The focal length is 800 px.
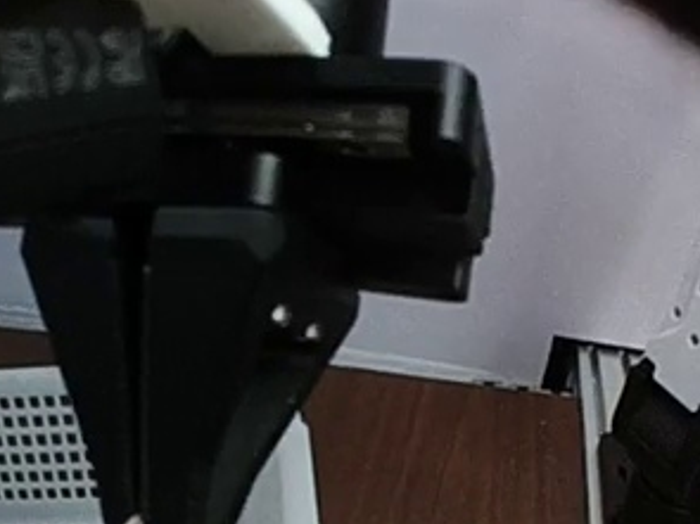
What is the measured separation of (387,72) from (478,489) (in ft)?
1.559

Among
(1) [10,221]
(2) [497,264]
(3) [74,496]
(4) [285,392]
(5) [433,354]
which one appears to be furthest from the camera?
(5) [433,354]

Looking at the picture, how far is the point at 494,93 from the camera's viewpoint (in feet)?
1.963

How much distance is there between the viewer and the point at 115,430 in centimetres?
12.9

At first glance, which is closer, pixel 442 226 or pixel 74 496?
pixel 442 226

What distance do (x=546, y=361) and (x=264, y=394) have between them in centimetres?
58.9

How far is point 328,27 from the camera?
0.466 feet

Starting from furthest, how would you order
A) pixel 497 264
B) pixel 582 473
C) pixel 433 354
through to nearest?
pixel 433 354 → pixel 497 264 → pixel 582 473

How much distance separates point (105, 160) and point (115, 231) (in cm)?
4.4

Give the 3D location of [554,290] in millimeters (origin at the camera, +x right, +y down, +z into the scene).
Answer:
(175, 21, 672)

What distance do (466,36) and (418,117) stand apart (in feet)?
1.598

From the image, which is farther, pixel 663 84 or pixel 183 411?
pixel 663 84

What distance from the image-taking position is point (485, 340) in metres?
0.707

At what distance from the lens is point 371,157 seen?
0.130 m

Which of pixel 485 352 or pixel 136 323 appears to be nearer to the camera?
pixel 136 323

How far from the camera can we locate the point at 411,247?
0.507 ft

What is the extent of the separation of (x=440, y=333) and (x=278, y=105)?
59.7 centimetres

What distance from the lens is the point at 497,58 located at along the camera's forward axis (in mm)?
585

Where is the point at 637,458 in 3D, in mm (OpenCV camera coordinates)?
(171, 109, 440)

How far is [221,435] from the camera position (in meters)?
0.127

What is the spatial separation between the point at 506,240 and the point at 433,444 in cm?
18.2

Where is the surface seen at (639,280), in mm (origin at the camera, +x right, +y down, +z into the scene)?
(248, 10, 657)

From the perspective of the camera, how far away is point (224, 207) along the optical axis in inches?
4.76
